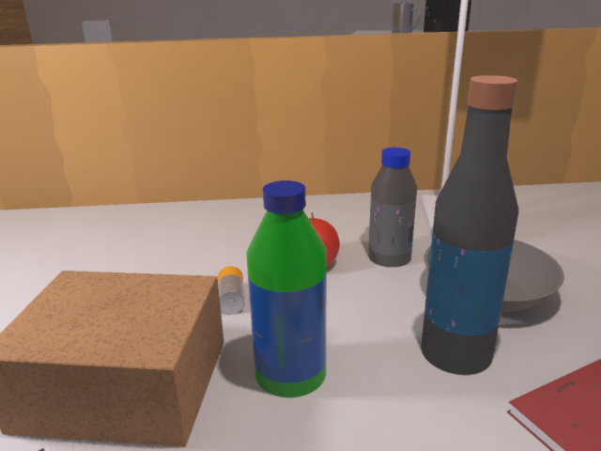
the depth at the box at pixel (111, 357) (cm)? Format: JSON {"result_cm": 34.9}
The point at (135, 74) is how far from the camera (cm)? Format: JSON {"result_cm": 68.4}
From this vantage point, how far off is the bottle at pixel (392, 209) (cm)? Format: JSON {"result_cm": 55.4}
